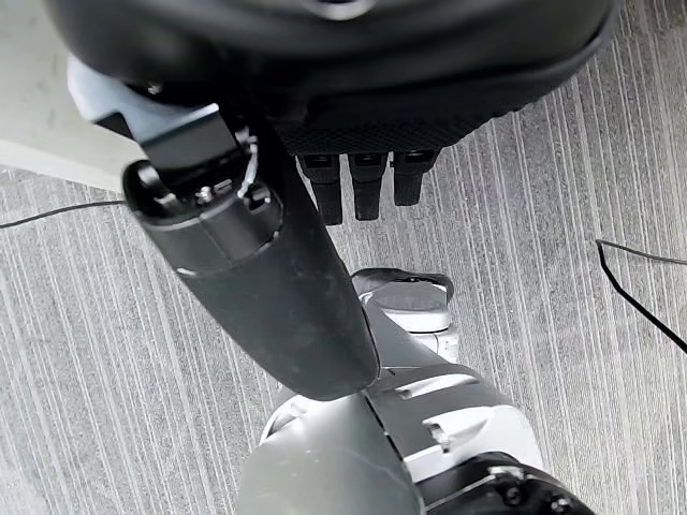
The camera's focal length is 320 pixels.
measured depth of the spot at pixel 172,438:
67.3 cm
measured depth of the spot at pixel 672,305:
57.2 cm
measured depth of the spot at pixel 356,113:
6.2 cm
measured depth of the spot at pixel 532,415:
61.0 cm
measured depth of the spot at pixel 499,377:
60.9 cm
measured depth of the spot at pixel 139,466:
68.7 cm
